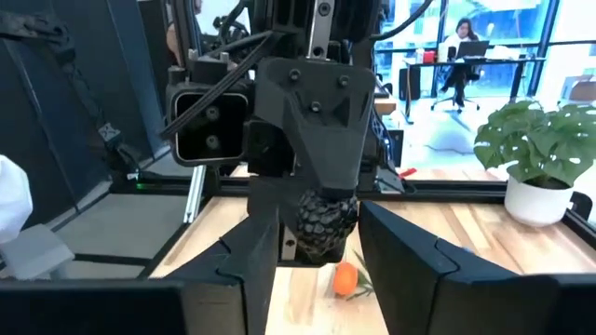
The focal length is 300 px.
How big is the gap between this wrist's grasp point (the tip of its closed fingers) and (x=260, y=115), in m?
0.07

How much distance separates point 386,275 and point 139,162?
854mm

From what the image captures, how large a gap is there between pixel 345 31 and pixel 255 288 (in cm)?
14.1

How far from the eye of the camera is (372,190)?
2.220 ft

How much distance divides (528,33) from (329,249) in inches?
189.15

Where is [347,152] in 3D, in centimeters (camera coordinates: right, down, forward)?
(1.9, -0.5, 11.5)

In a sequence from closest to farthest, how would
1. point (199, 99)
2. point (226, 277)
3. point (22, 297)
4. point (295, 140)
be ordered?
point (22, 297)
point (226, 277)
point (295, 140)
point (199, 99)

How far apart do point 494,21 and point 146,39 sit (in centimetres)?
409.4

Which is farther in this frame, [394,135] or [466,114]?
[466,114]

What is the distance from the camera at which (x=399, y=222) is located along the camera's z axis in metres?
0.09

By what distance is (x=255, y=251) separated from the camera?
0.229 ft

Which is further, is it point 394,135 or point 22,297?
point 394,135

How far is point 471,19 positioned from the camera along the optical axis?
3.72m

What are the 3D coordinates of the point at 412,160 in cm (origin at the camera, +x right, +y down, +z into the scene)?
(108.4, -4.7, 284.7)

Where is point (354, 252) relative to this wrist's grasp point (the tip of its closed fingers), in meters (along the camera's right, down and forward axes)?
(0.089, 0.131, 0.412)

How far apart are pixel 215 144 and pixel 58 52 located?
0.72 m

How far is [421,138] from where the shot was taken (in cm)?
337.8

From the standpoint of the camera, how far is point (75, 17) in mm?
2474

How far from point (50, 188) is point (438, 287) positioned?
289.1 cm

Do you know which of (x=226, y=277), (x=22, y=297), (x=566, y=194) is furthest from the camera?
(x=566, y=194)

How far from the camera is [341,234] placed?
0.11 m

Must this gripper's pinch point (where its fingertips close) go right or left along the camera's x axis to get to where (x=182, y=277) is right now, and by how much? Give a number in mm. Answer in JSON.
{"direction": "left", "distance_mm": 32}

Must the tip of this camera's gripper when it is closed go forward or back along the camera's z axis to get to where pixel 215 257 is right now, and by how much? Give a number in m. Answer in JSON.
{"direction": "back", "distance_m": 0.043}

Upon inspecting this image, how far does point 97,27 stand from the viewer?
8.757 ft

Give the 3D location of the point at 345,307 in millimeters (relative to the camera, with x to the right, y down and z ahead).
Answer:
(68, 195, 417)

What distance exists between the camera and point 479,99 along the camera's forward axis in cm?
389.2
